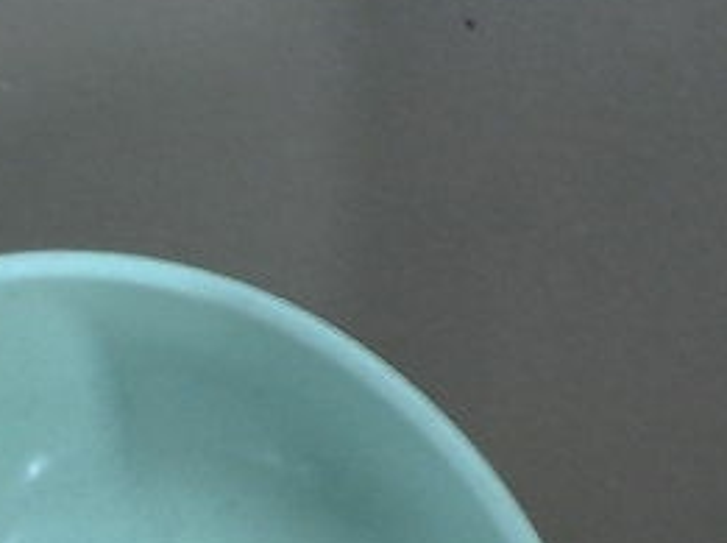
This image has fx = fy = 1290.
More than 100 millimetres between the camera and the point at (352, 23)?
Yep.
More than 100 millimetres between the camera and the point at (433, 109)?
Yep.
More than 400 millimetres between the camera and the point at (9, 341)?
Nope.
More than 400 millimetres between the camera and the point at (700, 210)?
Nope.
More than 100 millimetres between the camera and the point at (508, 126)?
Yep.
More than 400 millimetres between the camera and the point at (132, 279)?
Nope.
